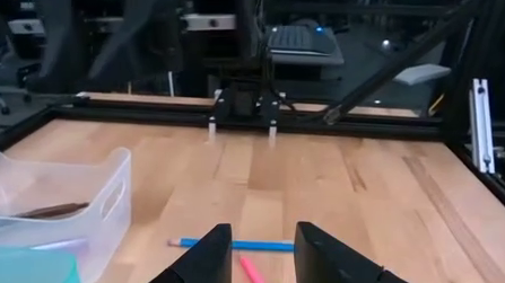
Question: Give the along-axis distance from the fingertip plane to the dark stick at <49, 211>.
(1) 41 mm
(2) 271 mm
(3) 77 mm
(4) 145 mm
Answer: (2) 271 mm

Question: right of the claw: the dark stick at <49, 211>?
(1) Yes
(2) No
Answer: (2) No

